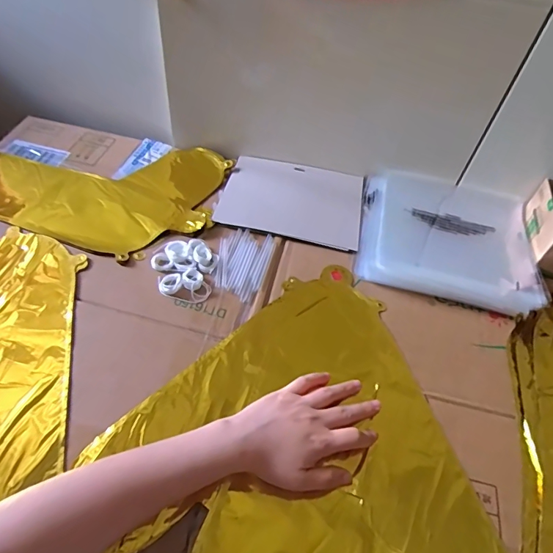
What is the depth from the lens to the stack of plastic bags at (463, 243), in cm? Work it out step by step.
Edges: (357, 252), (549, 299)
True size across the view ~ 27.7 cm
Size in the image = sqrt((549 - 357)**2 + (299 - 252)**2) = 198 px
Focal length ~ 430 px
Depth = focal length * true size / size in the image = 430 * 27.7 / 198 = 60.2 cm
